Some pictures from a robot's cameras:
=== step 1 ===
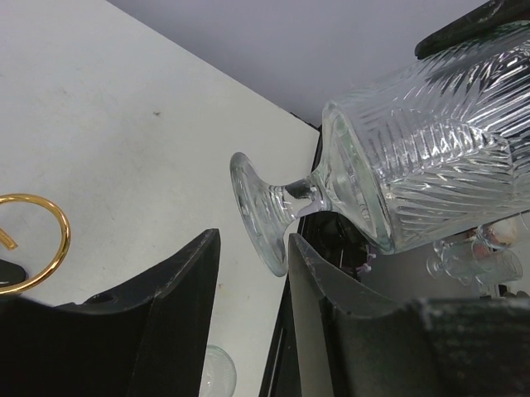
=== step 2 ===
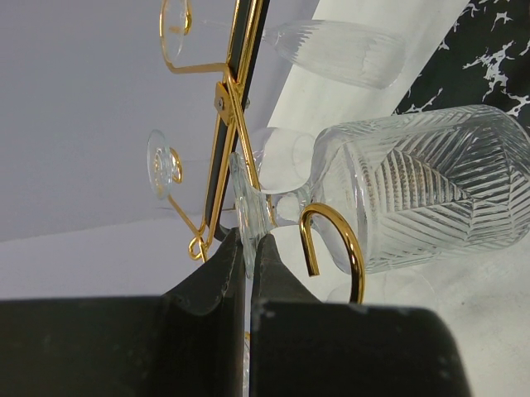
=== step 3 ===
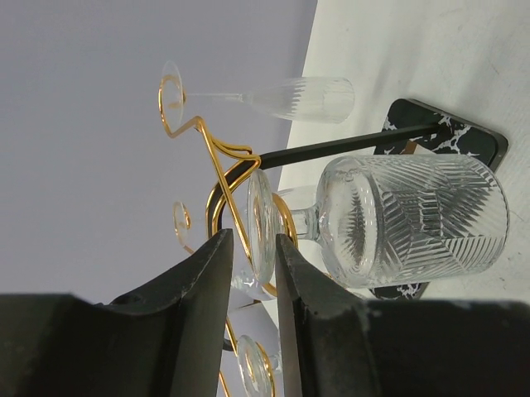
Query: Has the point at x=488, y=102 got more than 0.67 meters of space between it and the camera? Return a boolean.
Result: False
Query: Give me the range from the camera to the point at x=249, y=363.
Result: ~0.246 meters.
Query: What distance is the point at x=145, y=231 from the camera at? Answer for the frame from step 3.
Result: ~0.627 meters.
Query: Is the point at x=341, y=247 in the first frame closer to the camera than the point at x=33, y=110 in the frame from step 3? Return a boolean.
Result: False
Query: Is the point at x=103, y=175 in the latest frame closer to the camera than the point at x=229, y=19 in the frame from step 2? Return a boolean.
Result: False
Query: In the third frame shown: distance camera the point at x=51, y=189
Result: ~0.503 meters.
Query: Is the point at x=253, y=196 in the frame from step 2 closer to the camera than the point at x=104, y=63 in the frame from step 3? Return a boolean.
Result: True
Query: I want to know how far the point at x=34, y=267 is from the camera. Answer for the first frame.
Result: ~0.393 meters.
